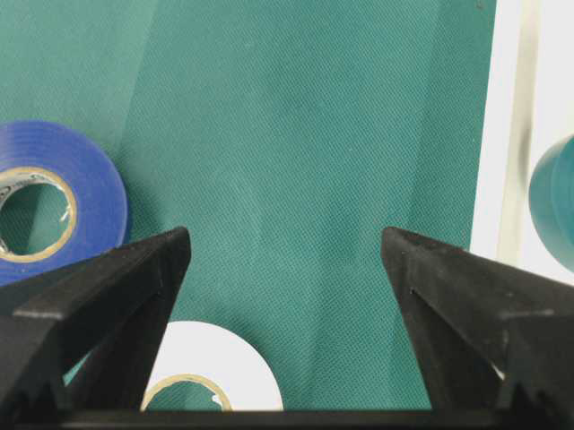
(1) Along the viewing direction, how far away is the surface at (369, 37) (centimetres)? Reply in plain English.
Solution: Measured from the camera, the surface at (369, 37) is 27.6 cm away.
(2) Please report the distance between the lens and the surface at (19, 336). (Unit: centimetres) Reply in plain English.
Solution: From the viewpoint of this photo, the surface at (19, 336) is 8.3 cm away.
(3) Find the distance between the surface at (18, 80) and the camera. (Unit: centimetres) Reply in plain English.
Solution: In camera coordinates, the surface at (18, 80) has a depth of 25.0 cm.
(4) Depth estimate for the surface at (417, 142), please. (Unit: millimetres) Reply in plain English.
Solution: Measured from the camera, the surface at (417, 142) is 269 mm away.
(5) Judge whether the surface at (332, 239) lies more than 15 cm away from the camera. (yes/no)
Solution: yes
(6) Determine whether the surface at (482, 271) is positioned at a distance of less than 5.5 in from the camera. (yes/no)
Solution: yes
